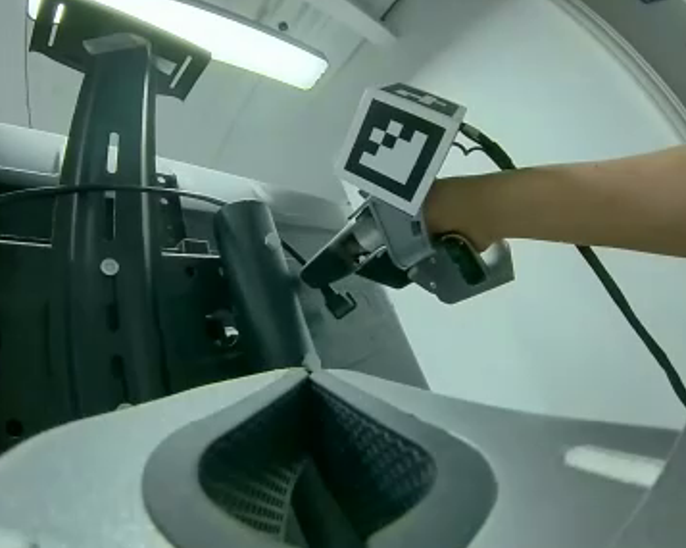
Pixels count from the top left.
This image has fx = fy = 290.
depth of pixel (425, 58)	122 cm.
camera-nearest of pixel (316, 110) and pixel (152, 283)	Pixel (152, 283).
more distant: pixel (269, 306) or pixel (312, 129)	Pixel (312, 129).
more distant: pixel (68, 283) or pixel (300, 75)	Pixel (300, 75).
pixel (300, 75) to pixel (316, 110) straight line	71 cm.
